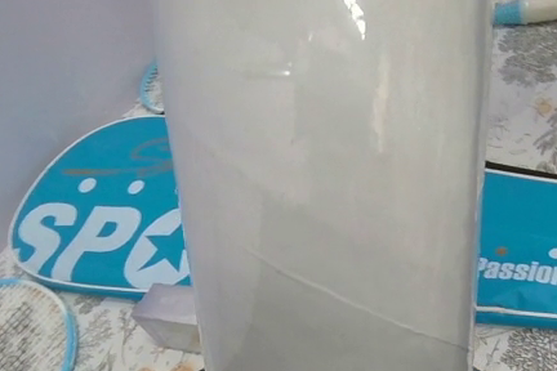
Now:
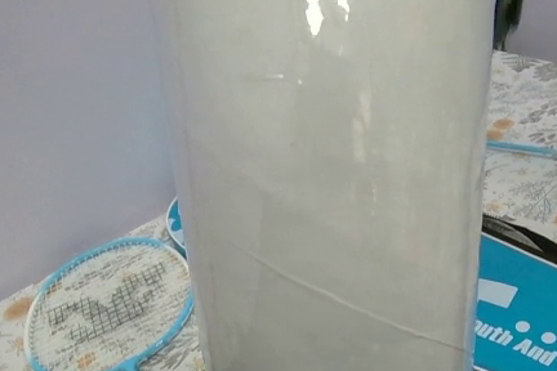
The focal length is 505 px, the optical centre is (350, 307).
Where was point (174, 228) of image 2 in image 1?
[23, 258]
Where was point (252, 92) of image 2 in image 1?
moved
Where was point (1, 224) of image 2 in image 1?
out of view
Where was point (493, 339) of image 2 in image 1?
hidden
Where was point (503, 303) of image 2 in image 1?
hidden
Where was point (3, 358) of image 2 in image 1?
out of view
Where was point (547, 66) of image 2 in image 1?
out of view
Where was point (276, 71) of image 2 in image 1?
moved
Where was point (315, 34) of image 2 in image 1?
moved
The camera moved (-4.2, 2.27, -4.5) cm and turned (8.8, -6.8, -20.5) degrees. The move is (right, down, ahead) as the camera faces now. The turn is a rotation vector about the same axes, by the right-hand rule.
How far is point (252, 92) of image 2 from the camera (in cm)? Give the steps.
Match in image 1: it moved, so can't triangulate
Depth by eye: about 7.1 cm
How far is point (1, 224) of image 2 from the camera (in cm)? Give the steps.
Match in image 1: out of view, so can't triangulate
Depth by eye: about 60.2 cm
